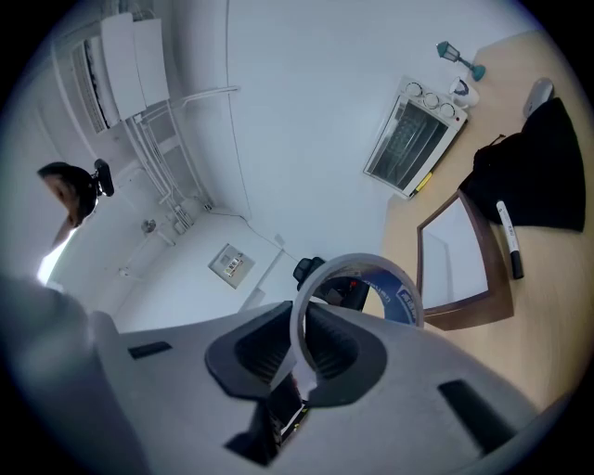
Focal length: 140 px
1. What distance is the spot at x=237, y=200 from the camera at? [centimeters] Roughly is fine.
185 cm
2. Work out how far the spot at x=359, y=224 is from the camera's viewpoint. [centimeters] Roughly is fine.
111 cm
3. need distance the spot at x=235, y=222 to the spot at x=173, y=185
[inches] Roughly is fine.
44 in
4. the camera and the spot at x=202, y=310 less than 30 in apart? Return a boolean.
False
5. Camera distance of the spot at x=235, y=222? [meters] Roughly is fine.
2.22 m
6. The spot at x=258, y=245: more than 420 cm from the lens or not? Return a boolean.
False
